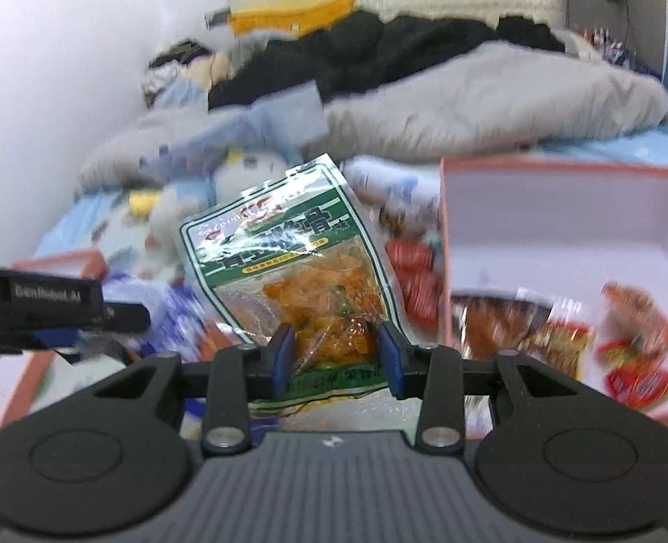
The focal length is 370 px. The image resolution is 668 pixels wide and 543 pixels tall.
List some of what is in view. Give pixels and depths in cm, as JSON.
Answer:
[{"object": "salmon box", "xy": [517, 204], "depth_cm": 38.6}, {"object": "green snack bag", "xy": [298, 274], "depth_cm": 16.5}]

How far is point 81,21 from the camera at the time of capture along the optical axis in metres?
1.04

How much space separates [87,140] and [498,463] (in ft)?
5.65

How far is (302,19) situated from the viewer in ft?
4.80

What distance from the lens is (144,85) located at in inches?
62.21

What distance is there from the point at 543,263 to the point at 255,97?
0.69m

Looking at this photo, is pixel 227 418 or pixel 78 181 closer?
pixel 227 418

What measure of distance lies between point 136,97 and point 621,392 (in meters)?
2.09

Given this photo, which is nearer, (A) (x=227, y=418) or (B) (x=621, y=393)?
(A) (x=227, y=418)

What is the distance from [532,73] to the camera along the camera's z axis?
0.62 meters

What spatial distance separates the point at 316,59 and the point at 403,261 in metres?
0.59

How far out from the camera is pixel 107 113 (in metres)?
1.36

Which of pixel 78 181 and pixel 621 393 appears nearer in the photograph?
pixel 621 393

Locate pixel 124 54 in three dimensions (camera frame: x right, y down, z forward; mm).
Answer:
(-1060, -1063, 1387)

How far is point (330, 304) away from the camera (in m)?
0.16

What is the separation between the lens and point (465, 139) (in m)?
0.56

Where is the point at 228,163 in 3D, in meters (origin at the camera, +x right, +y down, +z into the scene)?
(-0.158, -0.159, 0.514)

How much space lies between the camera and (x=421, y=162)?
60.2 centimetres
